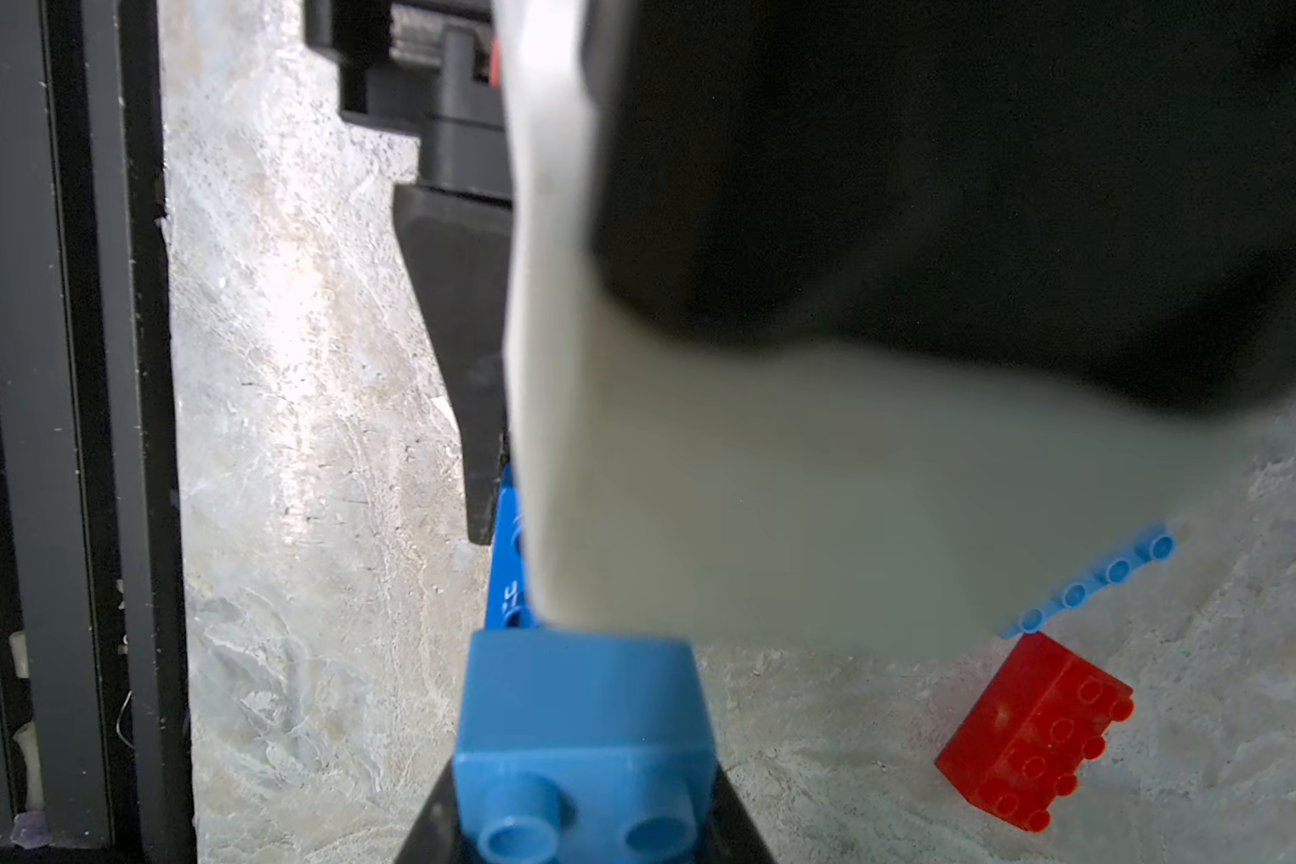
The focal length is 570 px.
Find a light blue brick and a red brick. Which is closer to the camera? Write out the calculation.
Light blue brick: at (580, 723), depth ≈ 7.6 cm
Red brick: at (1031, 732), depth ≈ 20.5 cm
Depths: 7.6 < 20.5
Closer: light blue brick
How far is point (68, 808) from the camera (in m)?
0.19
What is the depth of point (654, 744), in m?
0.07
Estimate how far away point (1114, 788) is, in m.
0.24
